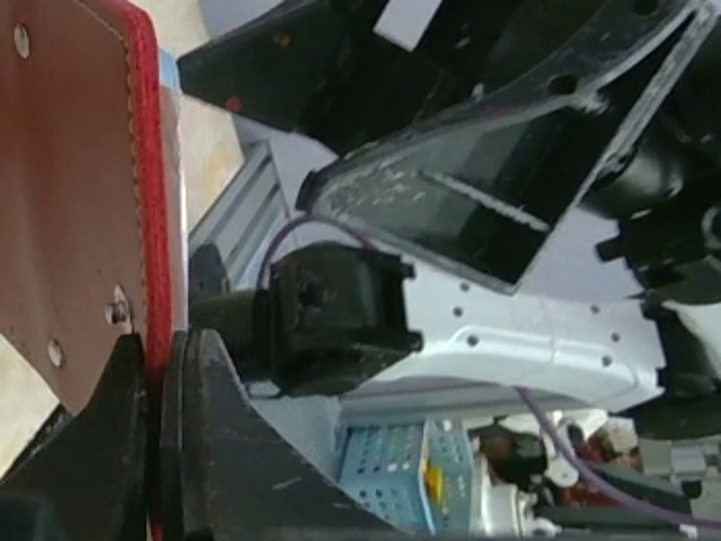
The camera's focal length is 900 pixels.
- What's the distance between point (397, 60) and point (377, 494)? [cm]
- Approx. 63 cm
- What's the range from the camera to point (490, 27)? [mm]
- Approx. 344 mm
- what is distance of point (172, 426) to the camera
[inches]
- Approx. 4 in
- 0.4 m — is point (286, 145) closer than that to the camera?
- No
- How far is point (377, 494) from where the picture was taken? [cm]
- Approx. 90 cm
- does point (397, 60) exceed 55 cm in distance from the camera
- No
